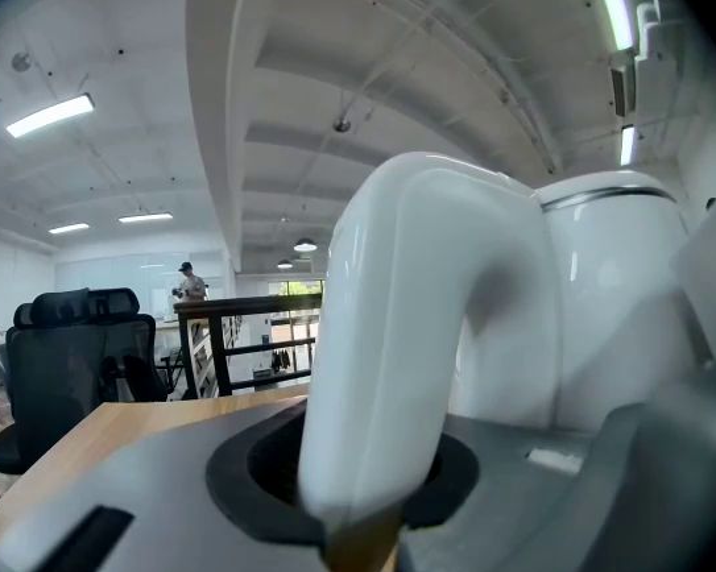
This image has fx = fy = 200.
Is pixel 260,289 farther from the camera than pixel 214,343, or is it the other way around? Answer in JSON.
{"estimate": "pixel 260,289"}

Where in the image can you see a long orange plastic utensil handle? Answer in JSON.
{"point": null}

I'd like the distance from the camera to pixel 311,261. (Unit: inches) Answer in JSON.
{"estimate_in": 243.5}

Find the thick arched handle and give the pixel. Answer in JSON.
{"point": [388, 351]}

